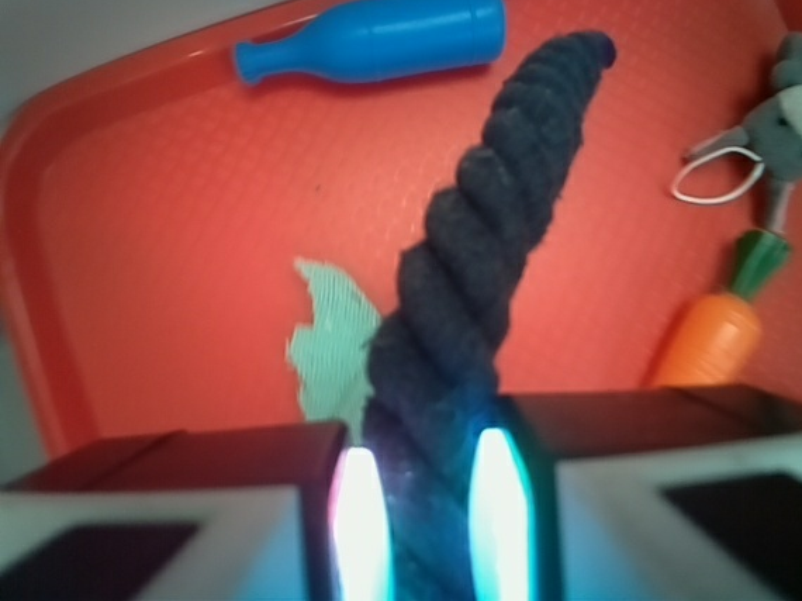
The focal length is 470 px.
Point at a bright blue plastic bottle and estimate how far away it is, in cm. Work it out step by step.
Location: (442, 27)
Opposite edges: (235, 62), (504, 17)
Size in the image = √((504 − 235)² + (62 − 17)²) = 273 px
Real size ≈ 10.8 cm
Depth = focal length × real size / size in the image = 470 × 10.8 / 273 = 18.6 cm
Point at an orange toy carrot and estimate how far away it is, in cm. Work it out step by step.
Location: (718, 337)
Opposite edges: (699, 299), (761, 336)
Size in the image = √((761 − 699)² + (336 − 299)²) = 72 px
Real size ≈ 3.0 cm
Depth = focal length × real size / size in the image = 470 × 3.0 / 72 = 19.6 cm
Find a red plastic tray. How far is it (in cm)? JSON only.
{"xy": [170, 189], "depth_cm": 19.6}
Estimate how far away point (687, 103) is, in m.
0.21
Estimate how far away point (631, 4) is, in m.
0.21
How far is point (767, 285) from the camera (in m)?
0.21
